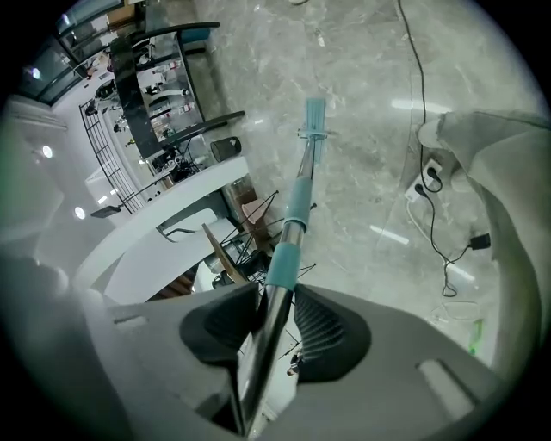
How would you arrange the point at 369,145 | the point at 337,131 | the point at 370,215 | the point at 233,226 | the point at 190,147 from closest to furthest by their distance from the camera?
the point at 369,145 < the point at 337,131 < the point at 370,215 < the point at 190,147 < the point at 233,226

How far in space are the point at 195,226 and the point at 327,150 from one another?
1913 millimetres

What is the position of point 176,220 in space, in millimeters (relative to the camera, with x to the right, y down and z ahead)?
(-1324, 11, 1482)

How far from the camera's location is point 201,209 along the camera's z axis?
5.458 ft

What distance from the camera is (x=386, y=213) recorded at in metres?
0.560

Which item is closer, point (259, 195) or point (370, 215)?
point (370, 215)

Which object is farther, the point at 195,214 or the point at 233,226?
the point at 233,226

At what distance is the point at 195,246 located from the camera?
173.9cm

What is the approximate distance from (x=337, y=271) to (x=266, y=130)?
4.707 ft

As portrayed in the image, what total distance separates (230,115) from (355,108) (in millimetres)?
926

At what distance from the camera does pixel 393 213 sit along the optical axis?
0.524 m

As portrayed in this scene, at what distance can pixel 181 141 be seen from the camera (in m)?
1.028

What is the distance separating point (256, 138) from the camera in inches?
39.93

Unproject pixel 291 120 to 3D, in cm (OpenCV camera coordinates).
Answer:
(9.1, -60.8, 67.3)

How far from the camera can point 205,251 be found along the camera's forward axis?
174.8 centimetres

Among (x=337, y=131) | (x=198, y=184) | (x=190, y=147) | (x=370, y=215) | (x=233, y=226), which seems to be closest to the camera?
(x=337, y=131)

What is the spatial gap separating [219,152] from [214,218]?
1.059 m

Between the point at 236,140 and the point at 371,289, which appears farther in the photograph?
the point at 236,140

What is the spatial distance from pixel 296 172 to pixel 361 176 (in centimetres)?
46.1

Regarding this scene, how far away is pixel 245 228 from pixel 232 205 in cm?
40.6

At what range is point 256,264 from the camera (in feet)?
5.729

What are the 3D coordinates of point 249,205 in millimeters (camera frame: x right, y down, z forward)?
(-322, -174, 1509)

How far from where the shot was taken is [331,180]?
2.383 feet
